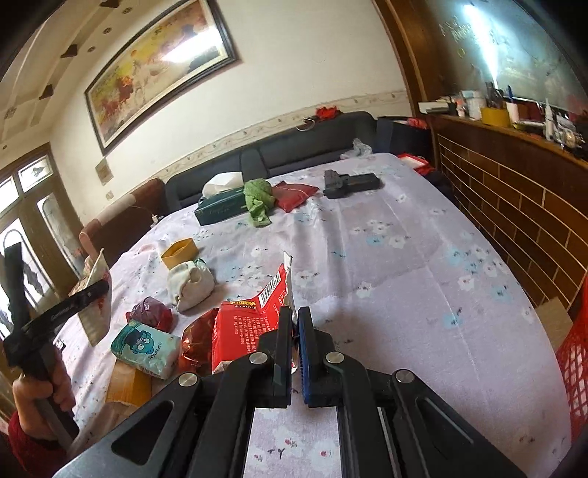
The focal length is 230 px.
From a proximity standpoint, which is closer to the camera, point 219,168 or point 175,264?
point 175,264

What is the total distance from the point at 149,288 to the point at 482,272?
20.11 inches

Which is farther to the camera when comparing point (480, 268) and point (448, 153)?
point (448, 153)

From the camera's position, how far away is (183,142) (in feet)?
5.559

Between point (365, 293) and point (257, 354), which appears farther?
point (365, 293)

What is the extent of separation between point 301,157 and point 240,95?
0.758 m

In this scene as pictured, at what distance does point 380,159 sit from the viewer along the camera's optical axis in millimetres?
551

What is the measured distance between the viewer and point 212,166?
1.591 metres

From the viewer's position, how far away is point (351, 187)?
0.420m

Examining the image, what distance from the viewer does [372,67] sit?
45.01 inches

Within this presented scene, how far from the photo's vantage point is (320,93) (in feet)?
4.409

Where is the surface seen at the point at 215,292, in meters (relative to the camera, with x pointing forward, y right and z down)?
(0.293, -0.102, 0.053)

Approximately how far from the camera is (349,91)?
1.296 metres

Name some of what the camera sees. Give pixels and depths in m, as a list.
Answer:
- red wrapper (250, 324): 0.151 m

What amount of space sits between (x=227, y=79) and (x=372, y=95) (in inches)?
44.33

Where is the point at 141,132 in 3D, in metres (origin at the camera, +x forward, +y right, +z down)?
(1.638, -1.476, -1.210)

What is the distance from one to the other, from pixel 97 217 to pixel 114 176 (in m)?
1.133

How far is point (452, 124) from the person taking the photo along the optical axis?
2.084 ft
